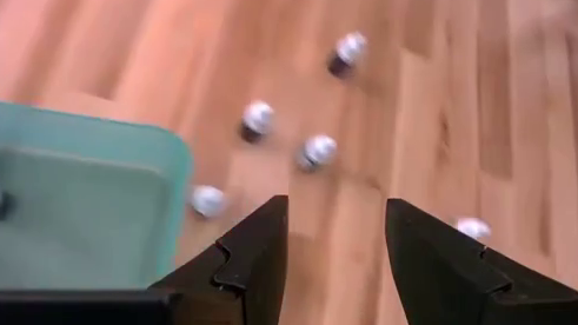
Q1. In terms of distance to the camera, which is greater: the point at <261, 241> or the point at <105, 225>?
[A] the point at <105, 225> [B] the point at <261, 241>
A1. [A] the point at <105, 225>

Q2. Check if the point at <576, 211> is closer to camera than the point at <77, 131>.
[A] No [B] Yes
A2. [A] No

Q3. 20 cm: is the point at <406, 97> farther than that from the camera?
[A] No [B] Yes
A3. [B] Yes

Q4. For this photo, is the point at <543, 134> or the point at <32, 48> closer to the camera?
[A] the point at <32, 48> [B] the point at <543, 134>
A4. [A] the point at <32, 48>

